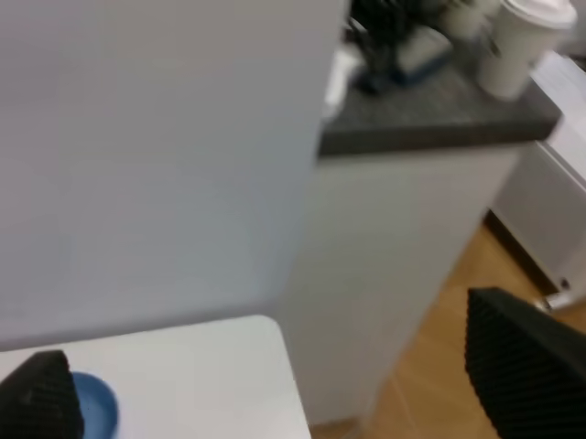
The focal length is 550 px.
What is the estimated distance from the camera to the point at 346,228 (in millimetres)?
682

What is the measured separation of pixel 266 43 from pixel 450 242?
460 millimetres

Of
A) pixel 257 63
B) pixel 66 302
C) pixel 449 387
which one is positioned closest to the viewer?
pixel 257 63

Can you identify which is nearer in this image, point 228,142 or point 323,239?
point 228,142

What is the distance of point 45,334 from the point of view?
25.51 inches

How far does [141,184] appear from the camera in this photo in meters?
0.501

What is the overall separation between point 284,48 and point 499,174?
0.381 meters

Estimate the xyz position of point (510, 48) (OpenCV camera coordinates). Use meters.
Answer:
(0.243, -0.193, 0.616)

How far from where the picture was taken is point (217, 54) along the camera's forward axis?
1.361ft

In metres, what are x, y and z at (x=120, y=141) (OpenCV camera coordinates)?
(-0.141, -0.068, 0.458)

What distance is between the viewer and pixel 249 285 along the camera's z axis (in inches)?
26.60

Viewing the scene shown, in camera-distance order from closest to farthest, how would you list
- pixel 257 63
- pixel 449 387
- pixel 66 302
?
pixel 257 63
pixel 66 302
pixel 449 387

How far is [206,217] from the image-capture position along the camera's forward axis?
0.558 meters

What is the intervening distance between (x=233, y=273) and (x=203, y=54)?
0.979 feet

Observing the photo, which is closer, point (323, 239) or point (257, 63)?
point (257, 63)

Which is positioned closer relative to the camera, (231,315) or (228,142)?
(228,142)

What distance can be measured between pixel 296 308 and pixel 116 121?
16.89 inches

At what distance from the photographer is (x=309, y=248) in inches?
27.19

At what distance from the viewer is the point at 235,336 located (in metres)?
0.720

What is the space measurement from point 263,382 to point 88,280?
0.793 ft

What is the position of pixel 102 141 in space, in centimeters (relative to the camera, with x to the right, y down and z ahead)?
(-15.4, -6.7, 45.3)

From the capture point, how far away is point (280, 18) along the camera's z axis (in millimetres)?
406

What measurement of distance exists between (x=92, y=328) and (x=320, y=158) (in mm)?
344
